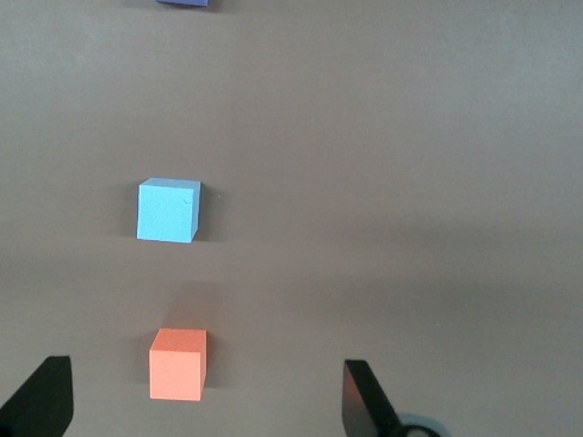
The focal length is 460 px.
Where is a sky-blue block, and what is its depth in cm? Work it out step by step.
Location: (169, 202)
Opposite edges: (139, 208), (198, 212)
Size in the image = √((198 − 139)² + (212 − 208)²) = 59 px
True size ≈ 6.3 cm
Distance = focal length × true size / size in the image = 460 × 6.3 / 59 = 49.1 cm
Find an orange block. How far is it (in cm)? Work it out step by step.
Location: (180, 349)
Opposite edges: (176, 398), (178, 329)
Size in the image = √((178 − 176)² + (398 − 329)²) = 69 px
True size ≈ 8.1 cm
Distance = focal length × true size / size in the image = 460 × 8.1 / 69 = 54.0 cm
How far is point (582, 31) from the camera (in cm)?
50.7
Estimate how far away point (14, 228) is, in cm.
57.0
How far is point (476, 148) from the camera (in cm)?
53.5
